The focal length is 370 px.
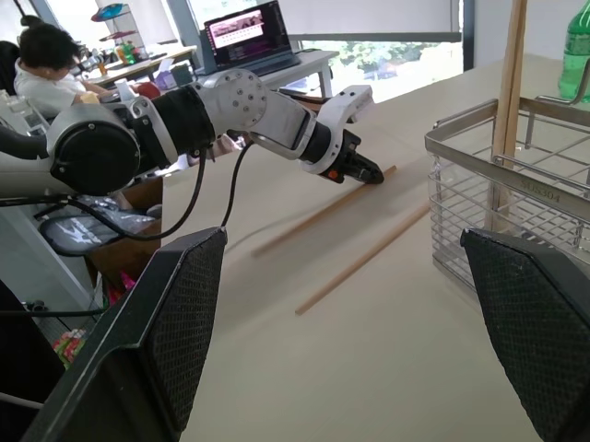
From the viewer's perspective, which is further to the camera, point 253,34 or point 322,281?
point 253,34

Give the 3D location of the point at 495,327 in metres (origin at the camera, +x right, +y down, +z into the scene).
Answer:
(0.048, 0.025, 0.083)

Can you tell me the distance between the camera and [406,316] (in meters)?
0.307

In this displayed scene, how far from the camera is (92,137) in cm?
27.6

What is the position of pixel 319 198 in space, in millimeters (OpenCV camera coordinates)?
(40, -29, 493)

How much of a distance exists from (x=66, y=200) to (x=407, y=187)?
37.8 cm

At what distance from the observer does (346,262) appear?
38.1 cm

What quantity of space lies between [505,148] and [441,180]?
5.4cm

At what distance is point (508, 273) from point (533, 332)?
13 mm

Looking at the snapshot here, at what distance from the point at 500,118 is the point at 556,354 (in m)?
0.266

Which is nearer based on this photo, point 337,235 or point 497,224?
point 497,224

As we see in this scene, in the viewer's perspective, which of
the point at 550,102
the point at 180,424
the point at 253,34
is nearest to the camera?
the point at 180,424

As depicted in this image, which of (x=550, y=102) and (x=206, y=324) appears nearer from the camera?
(x=206, y=324)

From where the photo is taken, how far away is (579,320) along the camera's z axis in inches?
2.33

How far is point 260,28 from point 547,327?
154.6 centimetres

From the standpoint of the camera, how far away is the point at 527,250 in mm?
75

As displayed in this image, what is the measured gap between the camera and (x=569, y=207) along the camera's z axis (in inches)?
6.98

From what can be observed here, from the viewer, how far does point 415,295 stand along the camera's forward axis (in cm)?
32.4

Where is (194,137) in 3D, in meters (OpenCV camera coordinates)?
(-0.089, -0.077, 0.341)

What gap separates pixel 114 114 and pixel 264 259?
211 millimetres

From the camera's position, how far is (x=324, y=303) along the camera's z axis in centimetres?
34.2

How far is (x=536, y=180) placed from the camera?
19.0cm

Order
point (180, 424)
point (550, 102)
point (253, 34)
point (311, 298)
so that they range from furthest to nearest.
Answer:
point (253, 34)
point (311, 298)
point (550, 102)
point (180, 424)
